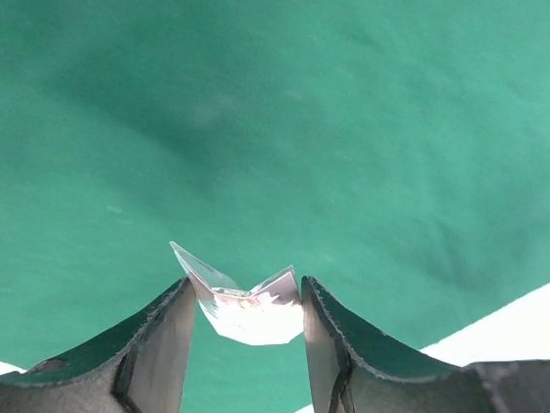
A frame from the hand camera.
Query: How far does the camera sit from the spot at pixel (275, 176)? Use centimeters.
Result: 21.2 centimeters.
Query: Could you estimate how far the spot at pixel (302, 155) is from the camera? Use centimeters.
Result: 20.7 centimeters.
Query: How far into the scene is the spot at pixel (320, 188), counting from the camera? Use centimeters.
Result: 22.7 centimeters.
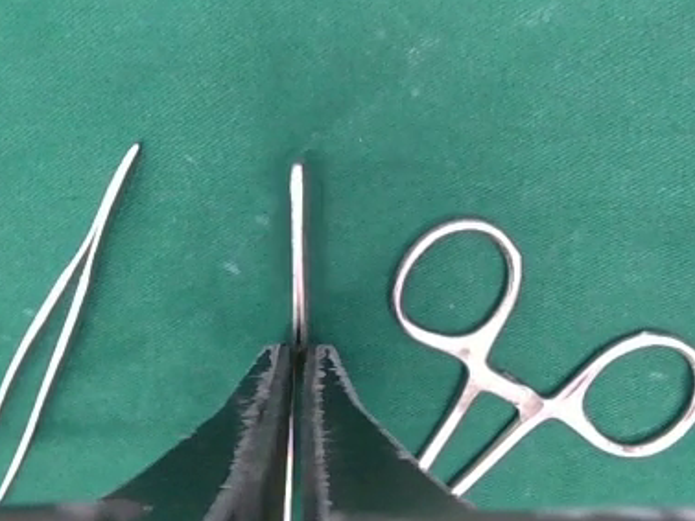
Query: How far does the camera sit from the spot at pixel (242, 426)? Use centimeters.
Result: 10.0 centimeters.
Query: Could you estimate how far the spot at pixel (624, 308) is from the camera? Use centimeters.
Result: 14.1 centimeters.
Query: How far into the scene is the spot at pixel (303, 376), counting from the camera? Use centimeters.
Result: 13.7 centimeters.
